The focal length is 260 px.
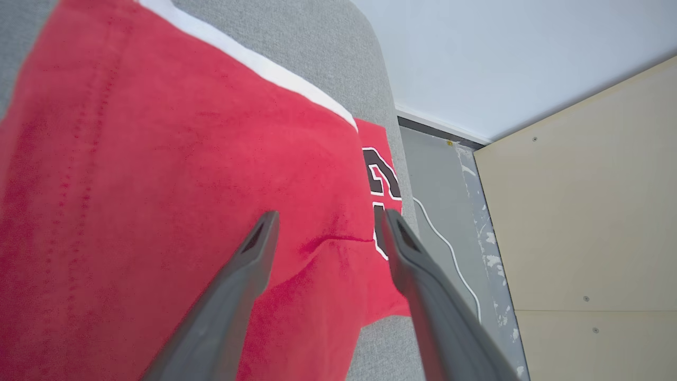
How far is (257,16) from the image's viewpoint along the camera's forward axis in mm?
222

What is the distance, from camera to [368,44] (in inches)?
12.85

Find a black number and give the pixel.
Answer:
(377, 183)

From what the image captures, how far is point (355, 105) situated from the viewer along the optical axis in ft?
0.874

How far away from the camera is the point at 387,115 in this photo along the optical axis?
11.73 inches

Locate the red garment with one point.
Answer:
[158, 184]

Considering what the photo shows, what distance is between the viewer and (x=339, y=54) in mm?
277

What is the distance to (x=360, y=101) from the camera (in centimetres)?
27.3
